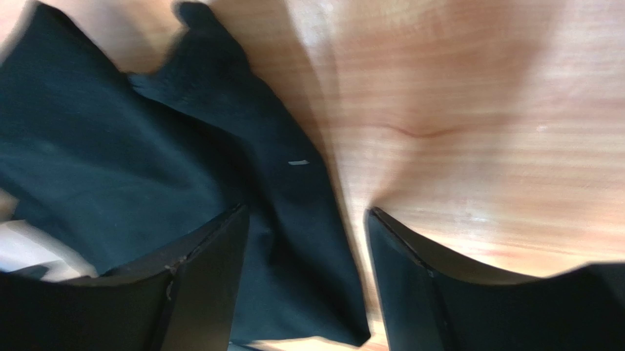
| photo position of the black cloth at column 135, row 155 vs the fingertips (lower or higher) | higher |
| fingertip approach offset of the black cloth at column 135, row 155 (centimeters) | 2.3 |
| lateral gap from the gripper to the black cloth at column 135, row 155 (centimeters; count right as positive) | -8.4 |
